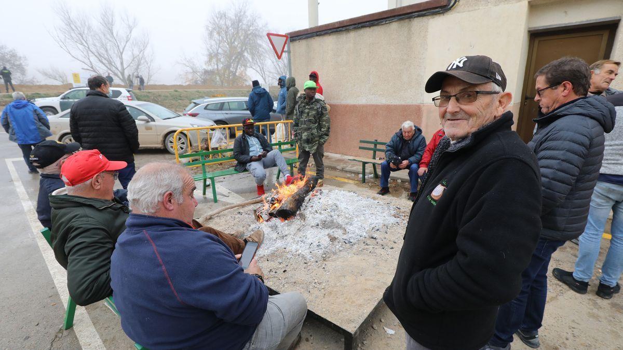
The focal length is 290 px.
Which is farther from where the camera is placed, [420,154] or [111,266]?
[420,154]

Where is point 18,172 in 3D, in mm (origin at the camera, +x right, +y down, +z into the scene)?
(-7509, -53, 7523)

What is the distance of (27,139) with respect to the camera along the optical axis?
6.97 m

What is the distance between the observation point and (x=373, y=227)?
150 inches

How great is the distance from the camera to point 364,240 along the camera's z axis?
354 cm

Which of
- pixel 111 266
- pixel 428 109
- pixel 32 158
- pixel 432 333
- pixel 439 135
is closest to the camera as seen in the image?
pixel 432 333

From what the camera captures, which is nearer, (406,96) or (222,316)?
(222,316)

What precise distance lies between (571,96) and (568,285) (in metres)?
2.05

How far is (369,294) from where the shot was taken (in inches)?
102

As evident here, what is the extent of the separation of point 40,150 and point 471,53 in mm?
6857

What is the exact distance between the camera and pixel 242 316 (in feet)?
5.10

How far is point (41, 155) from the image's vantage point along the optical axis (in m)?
2.79

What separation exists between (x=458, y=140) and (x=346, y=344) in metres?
1.76

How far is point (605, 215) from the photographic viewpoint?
2637mm

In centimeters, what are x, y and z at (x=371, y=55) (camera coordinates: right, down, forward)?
(148, -292, 716)

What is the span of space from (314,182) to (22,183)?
6.96 m

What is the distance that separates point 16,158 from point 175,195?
11.2 meters

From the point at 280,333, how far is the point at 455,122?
5.33 ft

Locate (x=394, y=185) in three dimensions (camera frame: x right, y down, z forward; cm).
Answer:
(177, 22, 622)

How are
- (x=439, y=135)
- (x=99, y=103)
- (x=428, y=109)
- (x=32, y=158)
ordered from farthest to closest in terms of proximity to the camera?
(x=428, y=109)
(x=439, y=135)
(x=99, y=103)
(x=32, y=158)

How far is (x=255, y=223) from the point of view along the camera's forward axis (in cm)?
415

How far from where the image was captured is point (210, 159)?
5.71m

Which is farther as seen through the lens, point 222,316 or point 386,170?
point 386,170
